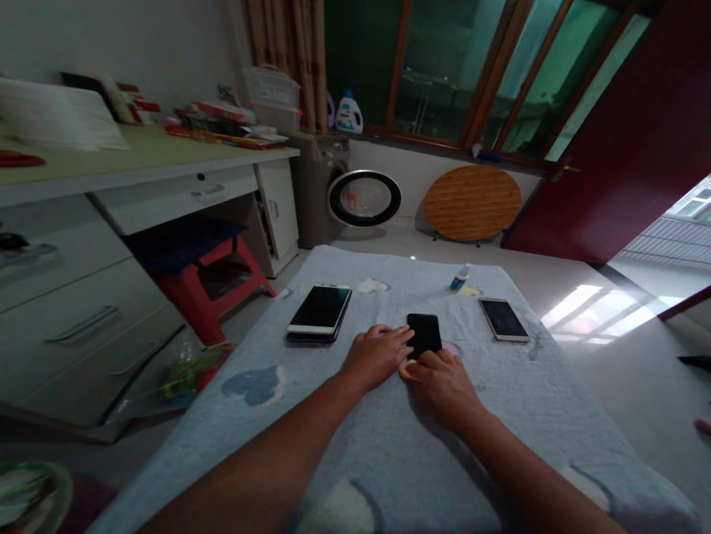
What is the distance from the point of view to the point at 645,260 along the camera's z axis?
8.146 feet

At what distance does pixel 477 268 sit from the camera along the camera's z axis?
0.671 meters

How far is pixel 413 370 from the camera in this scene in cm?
34.2

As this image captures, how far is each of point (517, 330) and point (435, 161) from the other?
1.827 metres

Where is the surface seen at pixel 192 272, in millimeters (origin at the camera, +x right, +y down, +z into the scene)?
(-478, 23, 870)

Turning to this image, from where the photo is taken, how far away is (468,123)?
1517 mm

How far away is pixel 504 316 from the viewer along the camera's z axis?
475 mm

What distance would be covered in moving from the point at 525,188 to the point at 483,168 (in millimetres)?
421

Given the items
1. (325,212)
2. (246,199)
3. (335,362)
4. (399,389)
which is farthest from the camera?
(325,212)

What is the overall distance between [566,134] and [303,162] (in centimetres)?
183.1

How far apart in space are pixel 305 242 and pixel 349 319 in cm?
119.5

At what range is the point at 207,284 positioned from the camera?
1332 mm

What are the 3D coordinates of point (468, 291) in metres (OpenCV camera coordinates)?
(0.295, 0.090, 0.561)

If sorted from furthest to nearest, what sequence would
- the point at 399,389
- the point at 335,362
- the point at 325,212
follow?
the point at 325,212, the point at 335,362, the point at 399,389

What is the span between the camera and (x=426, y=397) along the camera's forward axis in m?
0.292

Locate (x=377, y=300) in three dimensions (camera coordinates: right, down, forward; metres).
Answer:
(0.051, 0.101, 0.526)

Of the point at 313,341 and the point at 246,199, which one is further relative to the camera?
the point at 246,199

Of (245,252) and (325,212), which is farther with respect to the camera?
(325,212)

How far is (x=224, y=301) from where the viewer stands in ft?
3.400

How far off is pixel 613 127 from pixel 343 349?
2.145m

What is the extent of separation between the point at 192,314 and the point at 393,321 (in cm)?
72.5

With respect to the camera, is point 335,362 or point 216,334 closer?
point 335,362

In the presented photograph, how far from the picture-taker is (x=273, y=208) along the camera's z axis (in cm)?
111.1
